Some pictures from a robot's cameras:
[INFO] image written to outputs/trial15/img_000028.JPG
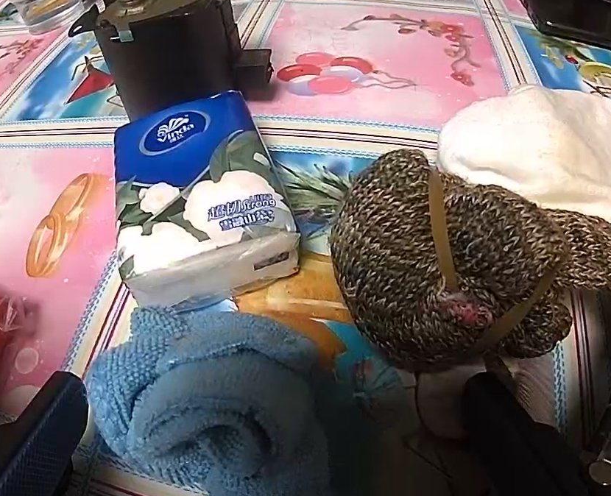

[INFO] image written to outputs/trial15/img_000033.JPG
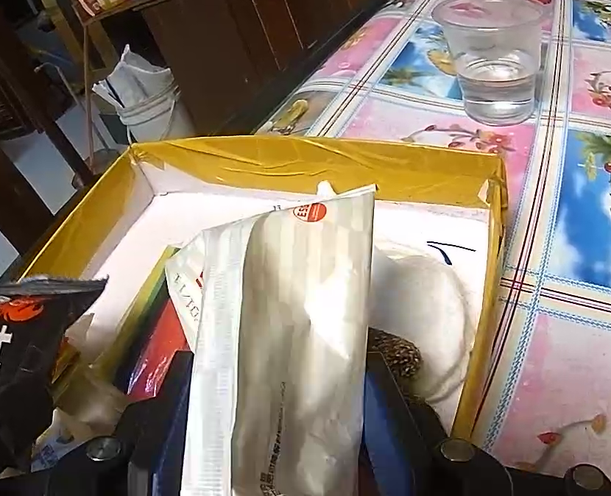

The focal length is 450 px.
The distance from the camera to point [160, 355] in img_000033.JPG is 18.8 centimeters.
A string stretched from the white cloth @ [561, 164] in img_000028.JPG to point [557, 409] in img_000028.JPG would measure 8.0 centimeters.
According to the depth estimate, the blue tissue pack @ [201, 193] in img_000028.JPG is 13.4 centimeters from the camera.
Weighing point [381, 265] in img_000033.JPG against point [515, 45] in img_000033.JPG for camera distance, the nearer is point [381, 265] in img_000033.JPG.
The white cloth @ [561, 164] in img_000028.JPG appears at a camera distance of 13.6 centimeters.
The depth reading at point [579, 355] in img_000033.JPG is 16.1 centimeters.
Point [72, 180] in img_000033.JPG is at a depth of 219.9 centimeters.
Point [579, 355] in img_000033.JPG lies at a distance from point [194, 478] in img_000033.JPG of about 16.0 centimeters.
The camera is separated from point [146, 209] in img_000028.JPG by 13.2 centimeters.
